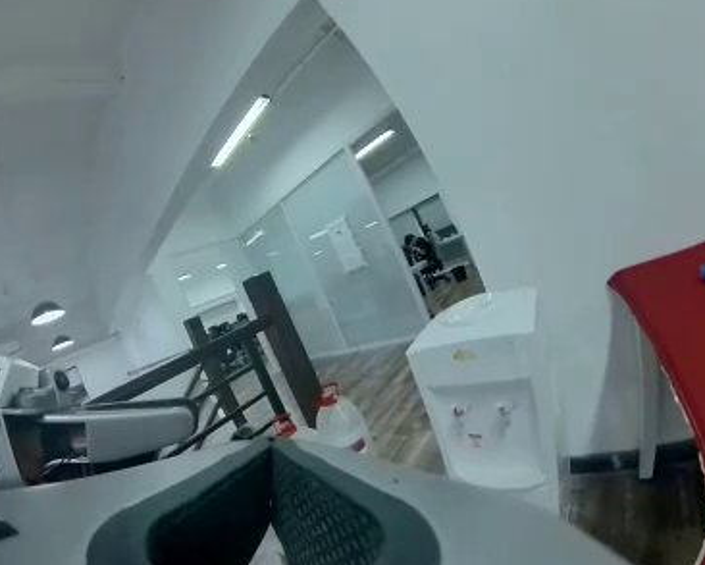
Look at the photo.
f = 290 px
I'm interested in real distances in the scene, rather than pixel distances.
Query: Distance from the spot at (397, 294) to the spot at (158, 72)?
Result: About 313.1 cm, straight-line.
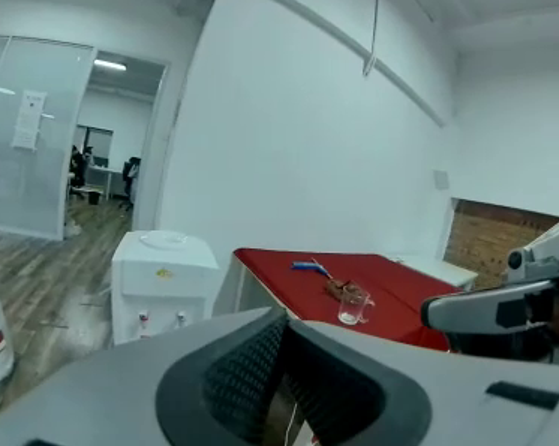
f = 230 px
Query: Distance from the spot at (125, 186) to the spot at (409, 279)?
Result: About 556.2 cm, straight-line.
